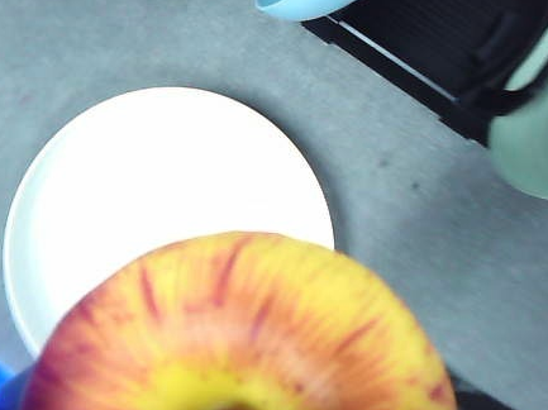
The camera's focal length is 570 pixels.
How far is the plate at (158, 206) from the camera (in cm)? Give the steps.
Real size ≈ 19.1 cm
Opposite edges: (3, 253), (295, 146)
Apparent size = √((295 − 3)² + (253 − 146)²) = 311 px
Distance = focal length × real size / apparent size = 570 × 19.1 / 311 = 35.0 cm
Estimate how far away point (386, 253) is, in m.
0.368
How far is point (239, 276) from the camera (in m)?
0.085
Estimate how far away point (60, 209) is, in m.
0.369
